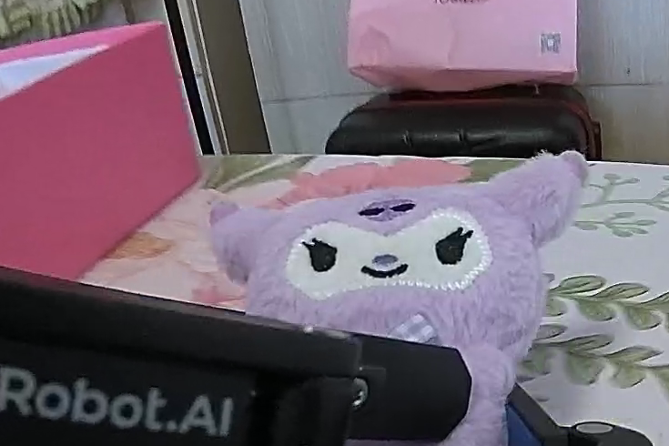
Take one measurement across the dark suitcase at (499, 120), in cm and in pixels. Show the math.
Physical span: about 34.8 cm
Edge pixels: (345, 117), (598, 122)
Span in the image = sqrt((598 - 345)^2 + (122 - 117)^2) = 253 px
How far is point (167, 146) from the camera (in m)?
0.414
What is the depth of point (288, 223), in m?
0.168
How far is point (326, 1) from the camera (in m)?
1.031
